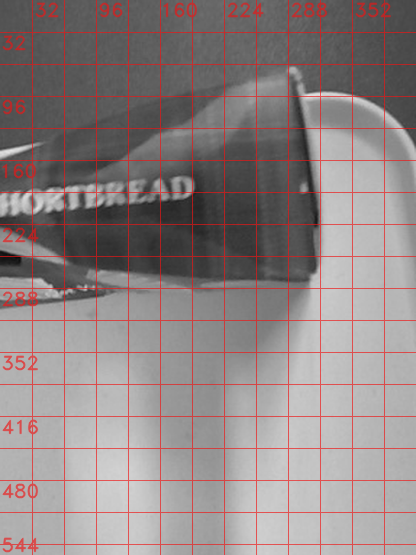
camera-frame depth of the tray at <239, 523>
0.211 m.
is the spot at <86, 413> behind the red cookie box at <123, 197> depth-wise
Yes.
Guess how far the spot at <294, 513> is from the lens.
0.210 m.
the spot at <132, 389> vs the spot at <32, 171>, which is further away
The spot at <132, 389>.
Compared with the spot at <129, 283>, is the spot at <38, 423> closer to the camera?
No.
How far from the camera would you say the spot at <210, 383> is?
0.214 m.
